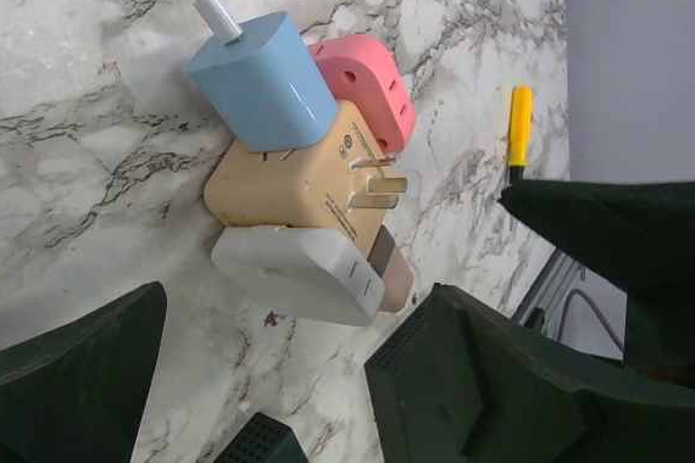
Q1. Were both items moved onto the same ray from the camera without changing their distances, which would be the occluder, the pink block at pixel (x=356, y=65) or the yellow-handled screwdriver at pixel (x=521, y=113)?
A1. the pink block

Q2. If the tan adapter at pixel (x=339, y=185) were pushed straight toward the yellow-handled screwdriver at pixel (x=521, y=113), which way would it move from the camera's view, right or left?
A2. right

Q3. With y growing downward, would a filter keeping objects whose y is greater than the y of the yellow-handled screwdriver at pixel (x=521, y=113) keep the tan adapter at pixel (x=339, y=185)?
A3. yes

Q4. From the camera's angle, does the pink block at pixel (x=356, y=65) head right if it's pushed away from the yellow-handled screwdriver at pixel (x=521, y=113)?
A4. no

